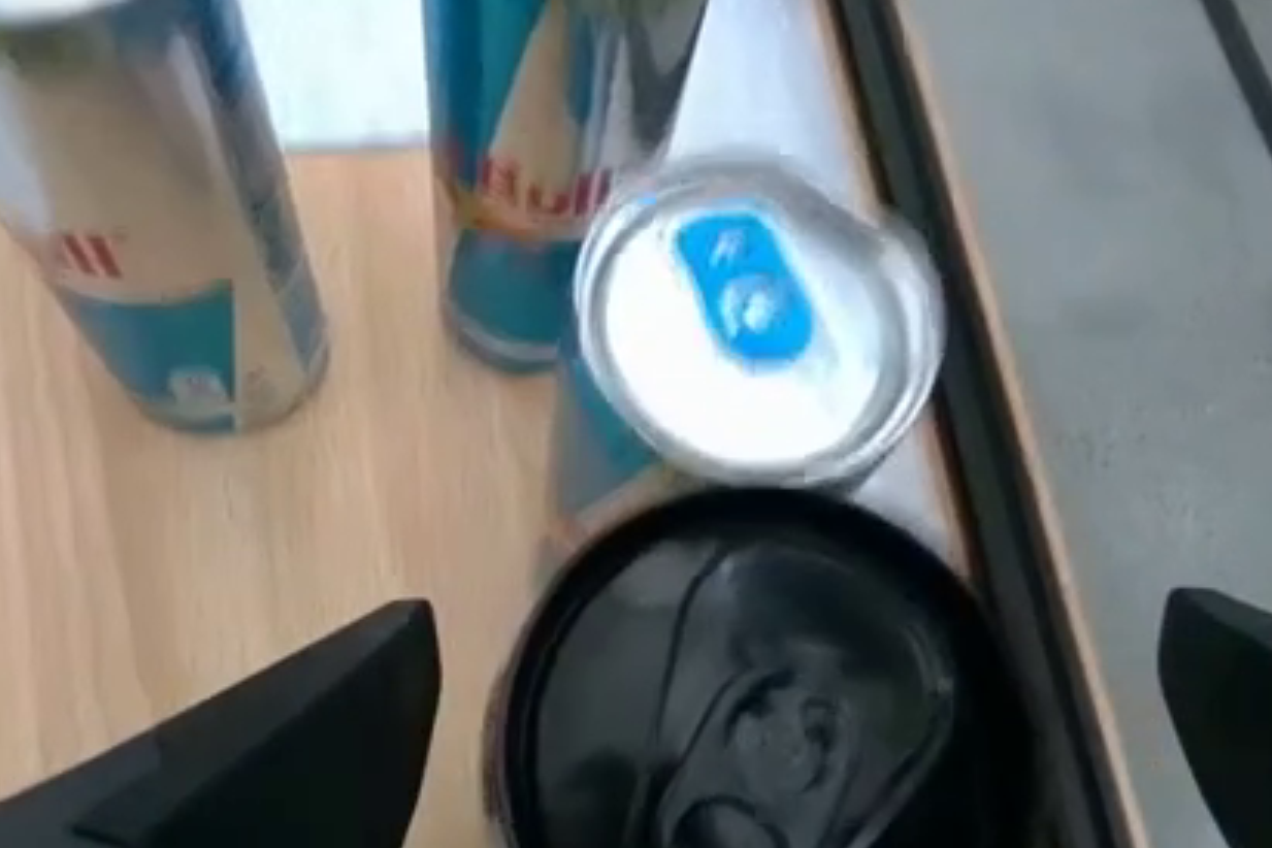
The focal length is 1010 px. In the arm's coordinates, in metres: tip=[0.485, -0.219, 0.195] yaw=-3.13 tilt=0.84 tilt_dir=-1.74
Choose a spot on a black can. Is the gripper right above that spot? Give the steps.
Black can: at (762, 793)
Going straight down, the gripper lands at: (800, 661)
Gap right in the picture ≈ -0.006 m
Gap up in the picture ≈ -0.016 m
Picture right, in the arm's axes = (cos(yaw), sin(yaw)) = (cos(-3.13), sin(-3.13)) = (-1.000, -0.012)
Picture up, in the arm's axes = (-sin(yaw), cos(yaw)) = (0.012, -1.000)
Move = gap right × picture right + gap up × picture up = -0.006 × (-1.000, -0.012) + (-0.016) × (0.012, -1.000) = (0.006, 0.016) m
Goal = tip + move = (0.485, -0.219) + (0.006, 0.016) = (0.491, -0.203) m
Distance to move = √(0.006² + 0.016²) = 0.017 m
Lined up (within 0.02 m)? 0.017 < 0.02, so yes
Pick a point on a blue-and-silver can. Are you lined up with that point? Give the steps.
Blue-and-silver can: at (756, 345)
Going straight down, the gripper lands at: (800, 661)
Gap right in the picture ≈ -0.002 m
Gap up in the picture ≈ 0.047 m
Picture right, in the arm's axes = (cos(yaw), sin(yaw)) = (cos(-3.13), sin(-3.13)) = (-1.000, -0.012)
Picture up, in the arm's axes = (-sin(yaw), cos(yaw)) = (0.012, -1.000)
Move = gap right × picture right + gap up × picture up = -0.002 × (-1.000, -0.012) + 0.047 × (0.012, -1.000) = (0.003, -0.047) m
Goal = tip + move = (0.485, -0.219) + (0.003, -0.047) = (0.488, -0.266) m
Distance to move = √(0.003² + (-0.047)²) = 0.047 m
Lined up (within 0.02 m)? 0.047 ≥ 0.02, so no
